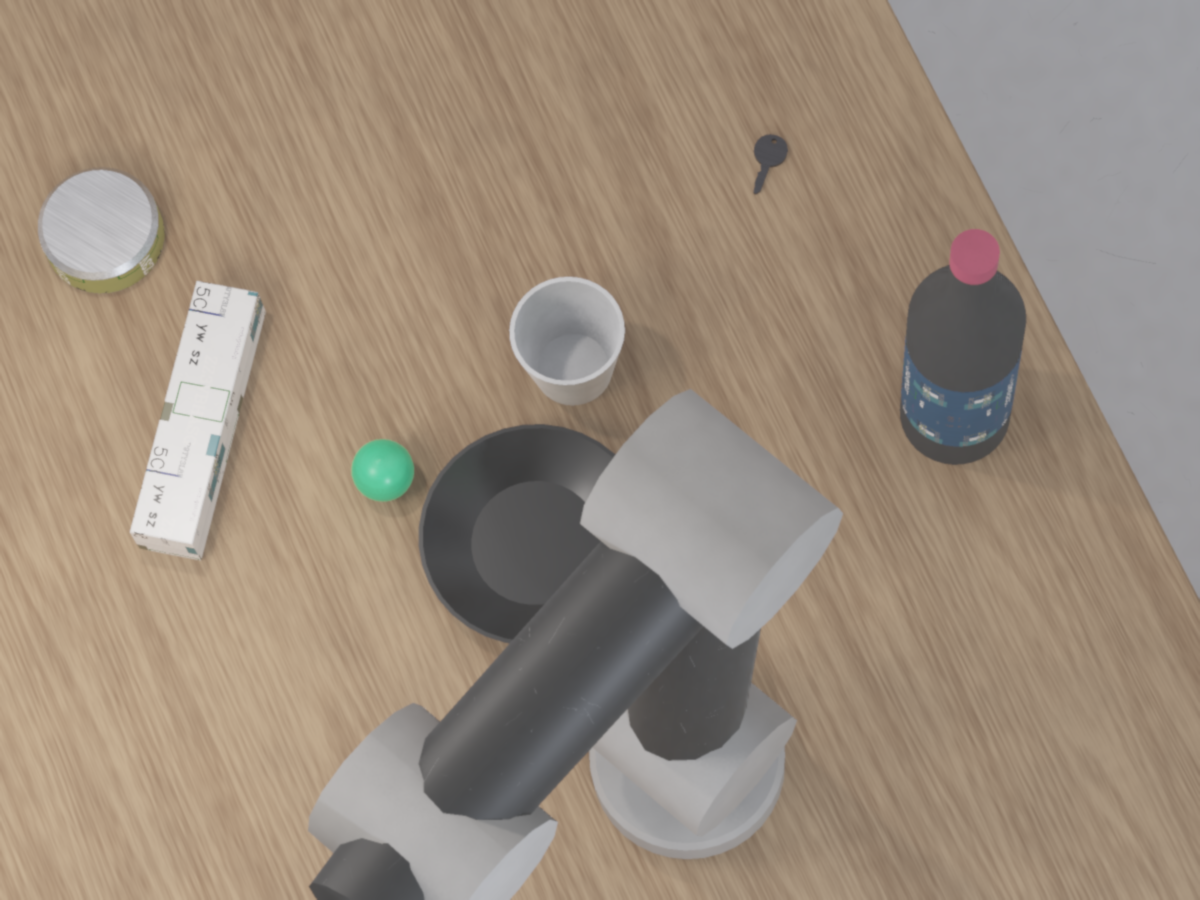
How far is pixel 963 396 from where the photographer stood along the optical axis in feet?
7.795

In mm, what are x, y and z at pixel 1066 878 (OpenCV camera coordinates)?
(307, 282, 2416)

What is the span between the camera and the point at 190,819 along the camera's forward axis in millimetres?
2459

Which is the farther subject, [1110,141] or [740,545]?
[1110,141]

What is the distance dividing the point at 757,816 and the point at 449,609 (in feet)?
0.828

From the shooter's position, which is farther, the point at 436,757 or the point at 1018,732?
the point at 1018,732

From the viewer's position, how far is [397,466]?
249.0cm

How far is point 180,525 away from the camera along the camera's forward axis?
248.3cm

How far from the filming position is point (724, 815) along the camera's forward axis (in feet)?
7.749

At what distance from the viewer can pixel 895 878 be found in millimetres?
2422

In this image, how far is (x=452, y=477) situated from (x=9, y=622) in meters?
0.319

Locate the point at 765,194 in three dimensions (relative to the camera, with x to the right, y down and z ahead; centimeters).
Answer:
(11.6, -18.0, 258.1)

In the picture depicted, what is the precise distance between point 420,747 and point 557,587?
16.01 inches

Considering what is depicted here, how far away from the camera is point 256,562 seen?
98.97 inches

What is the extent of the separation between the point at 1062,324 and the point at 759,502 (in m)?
1.246

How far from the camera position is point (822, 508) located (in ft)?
6.540

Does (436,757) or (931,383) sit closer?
(436,757)

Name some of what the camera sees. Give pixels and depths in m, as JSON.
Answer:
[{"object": "bottle", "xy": [962, 354], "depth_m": 2.322}, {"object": "can", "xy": [101, 230], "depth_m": 2.560}]
